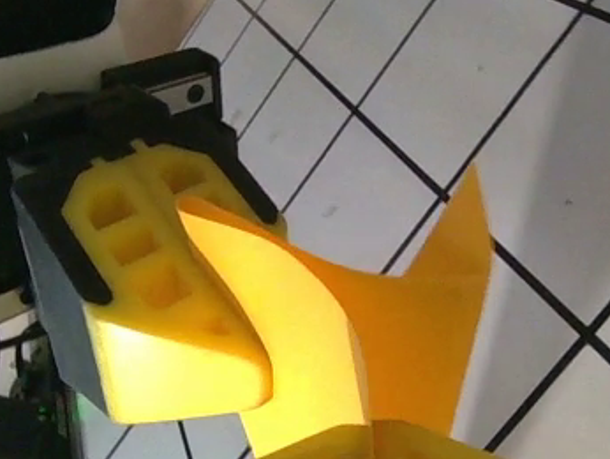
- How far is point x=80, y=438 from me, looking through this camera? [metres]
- Depth: 0.503 metres.
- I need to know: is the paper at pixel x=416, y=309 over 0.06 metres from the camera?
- Yes.
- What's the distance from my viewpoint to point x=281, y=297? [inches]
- 5.2 inches from the camera.
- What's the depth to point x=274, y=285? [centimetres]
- That's 13.4 centimetres.
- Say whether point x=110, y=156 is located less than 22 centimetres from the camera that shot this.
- Yes.
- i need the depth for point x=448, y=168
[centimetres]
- About 31.3 centimetres from the camera.
